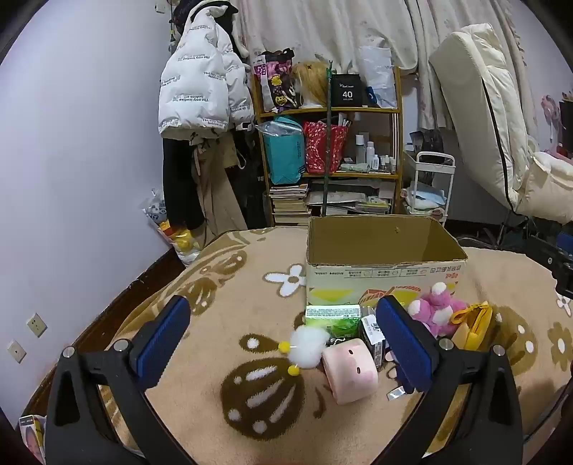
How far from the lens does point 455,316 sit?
22.0 centimetres

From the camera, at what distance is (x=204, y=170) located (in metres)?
1.00

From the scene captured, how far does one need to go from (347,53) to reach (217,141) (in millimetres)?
816

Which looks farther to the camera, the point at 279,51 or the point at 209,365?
the point at 279,51

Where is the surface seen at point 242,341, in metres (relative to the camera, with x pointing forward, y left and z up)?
(0.300, 0.062, -0.163)

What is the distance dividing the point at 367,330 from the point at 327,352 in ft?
0.18

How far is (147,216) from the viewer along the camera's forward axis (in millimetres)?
1054

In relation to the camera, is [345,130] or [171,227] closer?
[345,130]

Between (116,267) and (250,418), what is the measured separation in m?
1.09

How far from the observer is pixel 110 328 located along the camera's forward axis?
79.8 centimetres

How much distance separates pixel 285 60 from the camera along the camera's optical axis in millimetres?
809

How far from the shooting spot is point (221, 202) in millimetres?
1123

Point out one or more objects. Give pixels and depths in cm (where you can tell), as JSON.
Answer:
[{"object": "yellow zip pouch", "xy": [473, 326]}, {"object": "small dark package", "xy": [372, 336], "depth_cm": 22.1}, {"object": "cluttered shelf", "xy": [330, 143], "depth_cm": 95.5}, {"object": "green carton", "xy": [333, 317], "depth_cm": 27.0}, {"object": "pink plush roll", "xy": [351, 372], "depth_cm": 20.1}, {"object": "open cardboard box", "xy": [385, 277], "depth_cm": 26.2}]

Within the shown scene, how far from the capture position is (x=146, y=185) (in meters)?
1.02

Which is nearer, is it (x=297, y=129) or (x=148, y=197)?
(x=297, y=129)

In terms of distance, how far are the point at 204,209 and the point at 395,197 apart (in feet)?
3.27

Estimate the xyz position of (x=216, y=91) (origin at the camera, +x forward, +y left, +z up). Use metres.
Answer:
(0.695, 0.260, 0.547)

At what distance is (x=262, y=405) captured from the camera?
212 millimetres
